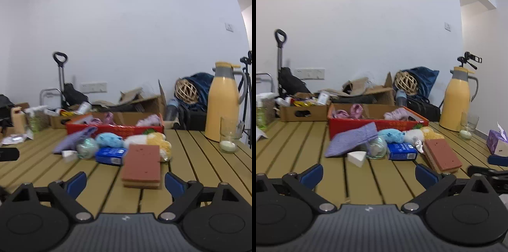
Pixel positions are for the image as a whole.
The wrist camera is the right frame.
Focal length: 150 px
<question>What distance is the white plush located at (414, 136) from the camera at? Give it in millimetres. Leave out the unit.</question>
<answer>411</answer>
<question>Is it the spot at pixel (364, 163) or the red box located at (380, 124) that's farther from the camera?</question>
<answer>red box located at (380, 124)</answer>
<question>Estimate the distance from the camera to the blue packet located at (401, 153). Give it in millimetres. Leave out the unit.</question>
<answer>350</answer>
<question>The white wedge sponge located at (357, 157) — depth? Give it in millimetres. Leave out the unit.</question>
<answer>310</answer>
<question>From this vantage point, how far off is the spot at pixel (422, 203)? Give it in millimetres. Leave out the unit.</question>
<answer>61</answer>
